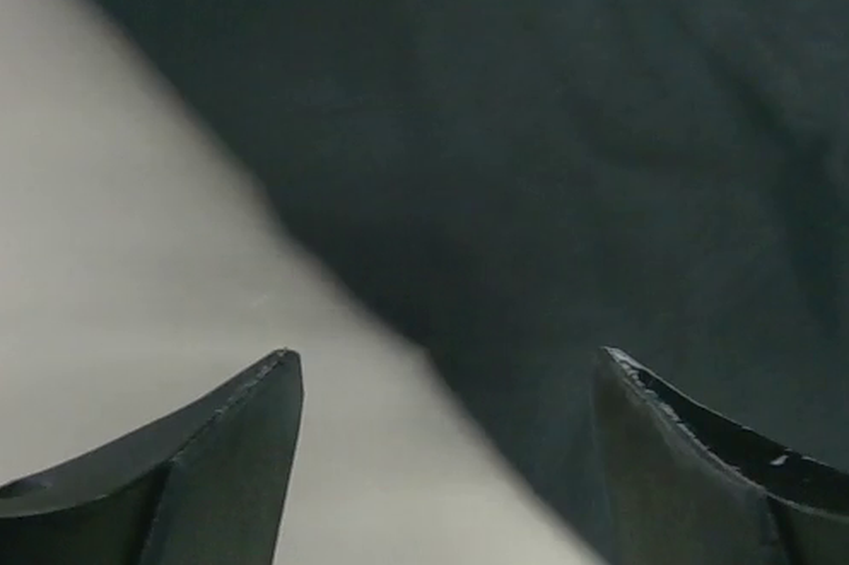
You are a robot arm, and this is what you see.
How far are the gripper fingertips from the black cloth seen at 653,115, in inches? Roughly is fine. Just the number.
3
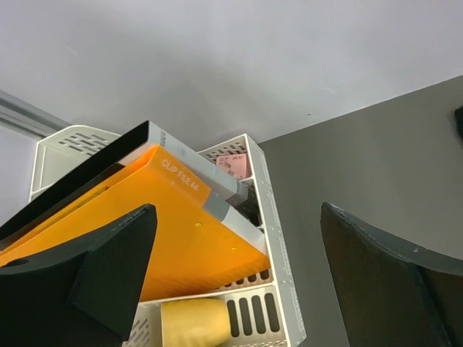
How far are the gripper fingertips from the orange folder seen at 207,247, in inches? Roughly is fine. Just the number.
9
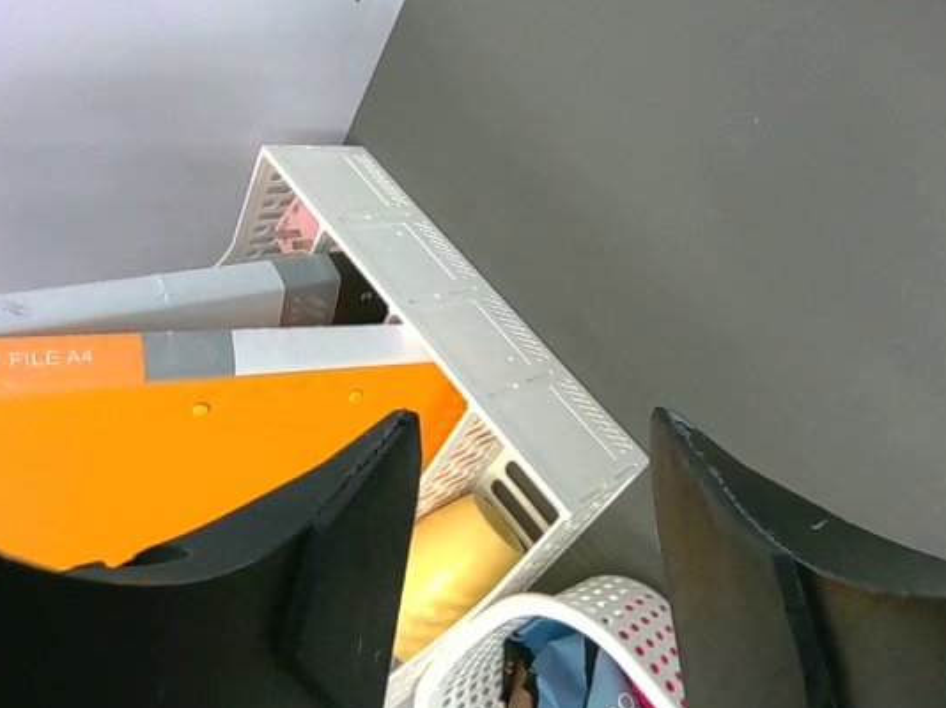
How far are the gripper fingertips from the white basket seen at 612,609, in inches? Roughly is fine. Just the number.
12
